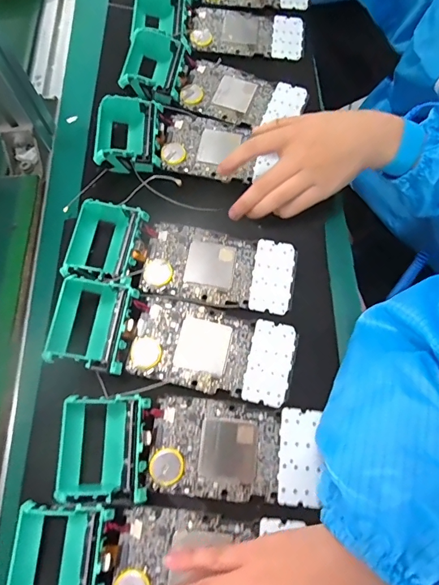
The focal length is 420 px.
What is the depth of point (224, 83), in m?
0.42
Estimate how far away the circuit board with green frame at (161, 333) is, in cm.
33.7
